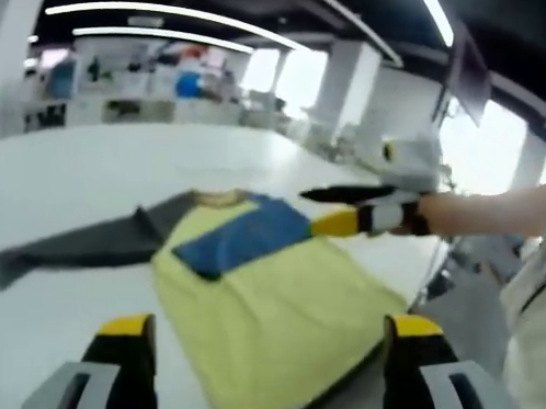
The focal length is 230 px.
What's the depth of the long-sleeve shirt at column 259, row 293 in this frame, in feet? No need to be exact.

1

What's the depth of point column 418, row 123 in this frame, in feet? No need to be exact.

14

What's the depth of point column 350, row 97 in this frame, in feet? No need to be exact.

13

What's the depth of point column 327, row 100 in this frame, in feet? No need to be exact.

15

